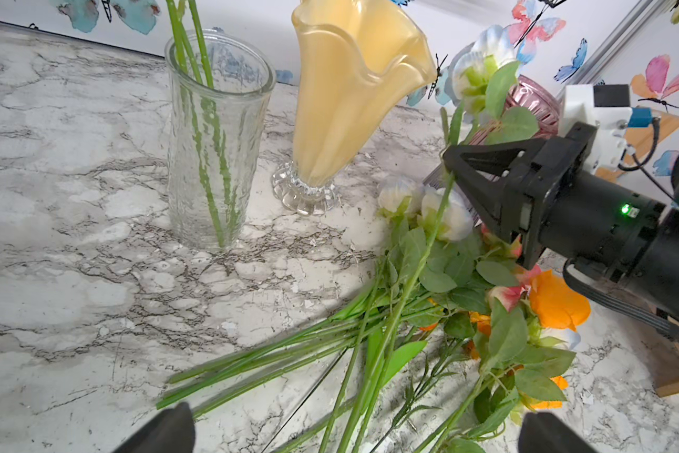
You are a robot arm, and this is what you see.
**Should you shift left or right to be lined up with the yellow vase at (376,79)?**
right

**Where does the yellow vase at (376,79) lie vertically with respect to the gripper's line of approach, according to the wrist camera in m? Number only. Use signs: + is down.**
-0.056

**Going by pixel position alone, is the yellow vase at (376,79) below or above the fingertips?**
above

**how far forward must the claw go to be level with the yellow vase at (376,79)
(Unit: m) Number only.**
0.267

